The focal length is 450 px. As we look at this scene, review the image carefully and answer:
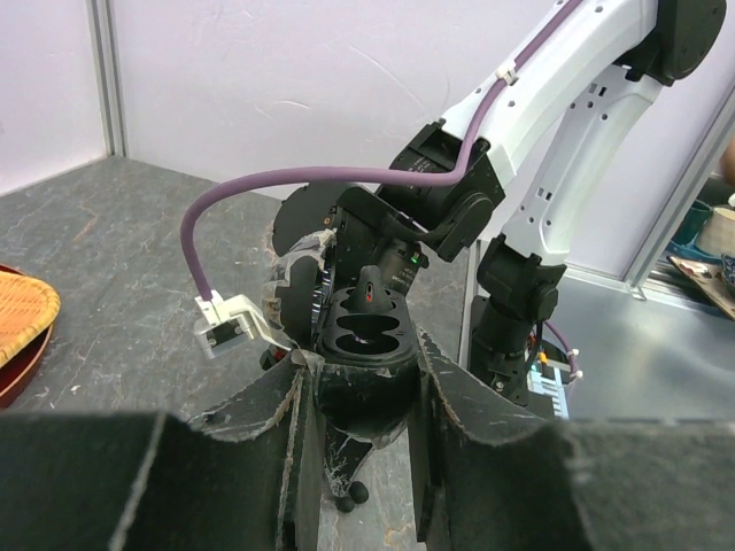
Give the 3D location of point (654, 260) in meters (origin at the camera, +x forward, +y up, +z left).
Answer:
(0.769, 0.030, -0.483)

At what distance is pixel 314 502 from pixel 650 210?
821 mm

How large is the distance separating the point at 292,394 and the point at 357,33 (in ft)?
2.445

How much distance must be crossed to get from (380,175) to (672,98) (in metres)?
0.623

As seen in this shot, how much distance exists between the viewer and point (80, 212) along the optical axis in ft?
2.190

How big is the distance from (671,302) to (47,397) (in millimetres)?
899

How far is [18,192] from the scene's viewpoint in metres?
0.682

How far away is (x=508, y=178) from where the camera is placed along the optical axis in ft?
1.117

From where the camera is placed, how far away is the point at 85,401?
1.327 ft

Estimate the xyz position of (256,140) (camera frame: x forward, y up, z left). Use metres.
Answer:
(0.833, 0.254, 0.218)

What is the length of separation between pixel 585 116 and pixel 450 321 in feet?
0.996

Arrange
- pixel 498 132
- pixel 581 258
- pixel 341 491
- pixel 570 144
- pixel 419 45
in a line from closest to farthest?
pixel 498 132 → pixel 341 491 → pixel 570 144 → pixel 419 45 → pixel 581 258

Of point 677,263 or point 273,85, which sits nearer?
point 273,85

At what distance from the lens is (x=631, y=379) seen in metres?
0.577

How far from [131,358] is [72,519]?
1.598ft

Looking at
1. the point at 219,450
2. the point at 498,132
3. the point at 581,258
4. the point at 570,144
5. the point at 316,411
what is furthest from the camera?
the point at 581,258

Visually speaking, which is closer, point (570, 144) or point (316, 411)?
point (316, 411)

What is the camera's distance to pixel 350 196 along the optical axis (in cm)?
28.2

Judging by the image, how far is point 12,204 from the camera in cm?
65.0

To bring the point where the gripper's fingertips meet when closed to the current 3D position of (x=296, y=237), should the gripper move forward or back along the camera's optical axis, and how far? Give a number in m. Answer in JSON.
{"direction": "forward", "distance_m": 0.138}

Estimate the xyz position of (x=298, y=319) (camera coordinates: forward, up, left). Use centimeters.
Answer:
(12.6, -1.2, 2.1)

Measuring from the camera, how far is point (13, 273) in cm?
47.5

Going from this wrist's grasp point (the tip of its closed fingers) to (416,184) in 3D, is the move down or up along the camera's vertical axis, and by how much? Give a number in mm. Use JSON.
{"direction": "up", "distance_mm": 78}

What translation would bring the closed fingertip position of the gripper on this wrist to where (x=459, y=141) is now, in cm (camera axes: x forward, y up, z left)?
(17.9, 11.8, -6.4)

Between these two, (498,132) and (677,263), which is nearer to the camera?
(498,132)

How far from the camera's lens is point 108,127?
2.845ft

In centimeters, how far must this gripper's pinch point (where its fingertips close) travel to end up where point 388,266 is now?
18.1
